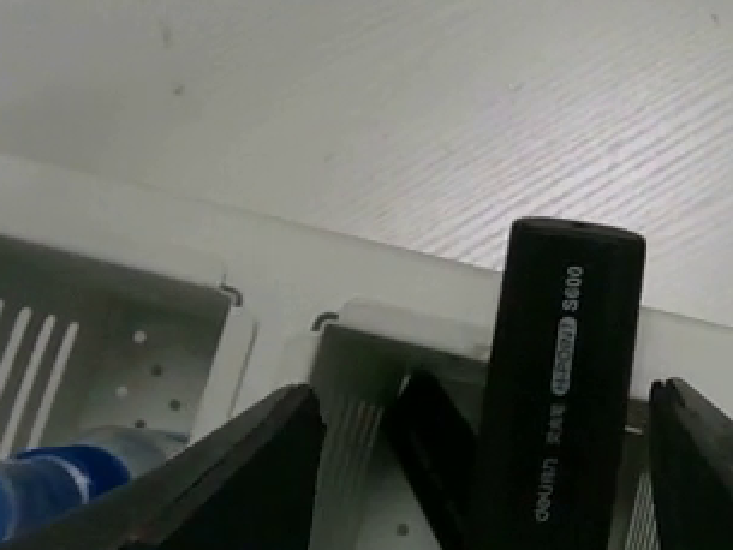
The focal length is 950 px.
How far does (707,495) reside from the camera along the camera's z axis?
9.9 centimetres

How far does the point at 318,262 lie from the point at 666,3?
195 mm

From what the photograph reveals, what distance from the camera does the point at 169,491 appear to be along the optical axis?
0.103 metres

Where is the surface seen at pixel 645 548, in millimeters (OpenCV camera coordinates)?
(53, 53, 176)

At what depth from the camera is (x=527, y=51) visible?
0.326m

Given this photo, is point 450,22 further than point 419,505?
Yes

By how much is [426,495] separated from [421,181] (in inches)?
4.49

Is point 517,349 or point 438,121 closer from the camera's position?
point 517,349

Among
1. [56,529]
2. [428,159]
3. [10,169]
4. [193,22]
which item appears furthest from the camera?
[193,22]

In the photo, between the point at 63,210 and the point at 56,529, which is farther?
the point at 63,210

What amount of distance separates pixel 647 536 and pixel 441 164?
0.174 m

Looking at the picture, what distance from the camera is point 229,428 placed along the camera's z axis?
0.124 meters

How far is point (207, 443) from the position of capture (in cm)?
11.9

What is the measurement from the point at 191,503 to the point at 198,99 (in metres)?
0.264

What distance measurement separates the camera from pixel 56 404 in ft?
0.941

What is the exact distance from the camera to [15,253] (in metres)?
0.226

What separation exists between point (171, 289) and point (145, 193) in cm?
2.1

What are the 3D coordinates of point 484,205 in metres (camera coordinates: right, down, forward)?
(0.040, -0.023, 0.318)

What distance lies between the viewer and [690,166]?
1.009 feet

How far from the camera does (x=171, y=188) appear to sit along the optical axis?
1.118 feet

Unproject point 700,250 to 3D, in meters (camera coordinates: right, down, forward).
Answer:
(0.110, -0.008, 0.302)

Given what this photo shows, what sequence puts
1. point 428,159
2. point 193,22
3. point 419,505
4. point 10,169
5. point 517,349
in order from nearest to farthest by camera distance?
point 517,349 < point 10,169 < point 419,505 < point 428,159 < point 193,22

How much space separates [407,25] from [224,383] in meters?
0.188
